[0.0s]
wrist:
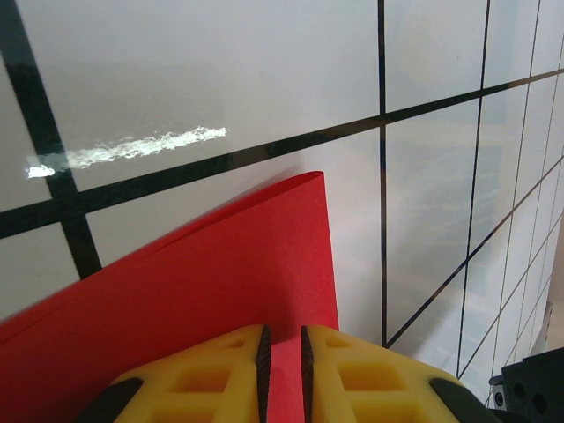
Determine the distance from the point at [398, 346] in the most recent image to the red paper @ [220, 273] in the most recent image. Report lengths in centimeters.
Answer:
12.3 cm
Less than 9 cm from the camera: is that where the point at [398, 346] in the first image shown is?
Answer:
Nope
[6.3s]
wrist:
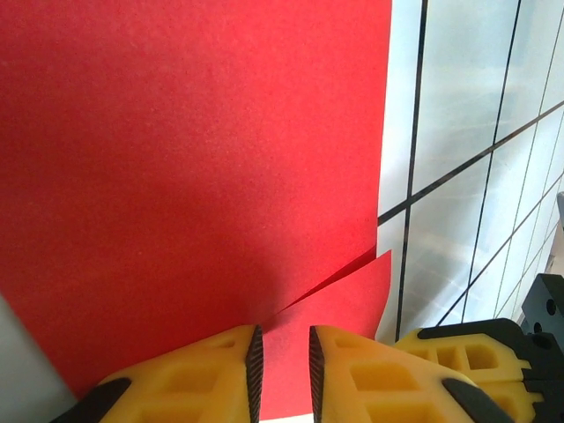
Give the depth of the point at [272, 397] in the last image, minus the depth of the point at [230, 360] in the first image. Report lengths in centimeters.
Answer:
3.7 cm
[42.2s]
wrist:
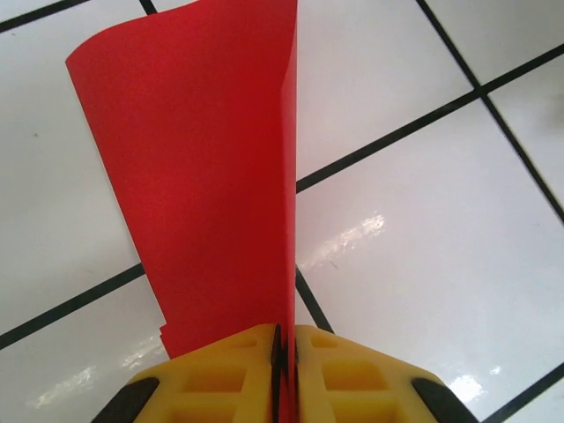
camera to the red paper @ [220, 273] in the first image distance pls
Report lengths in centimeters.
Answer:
7.9 cm
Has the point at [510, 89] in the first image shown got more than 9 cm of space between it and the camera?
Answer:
Yep
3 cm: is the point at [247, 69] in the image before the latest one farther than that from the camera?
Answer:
Yep
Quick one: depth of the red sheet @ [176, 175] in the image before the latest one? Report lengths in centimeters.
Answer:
6.7 cm
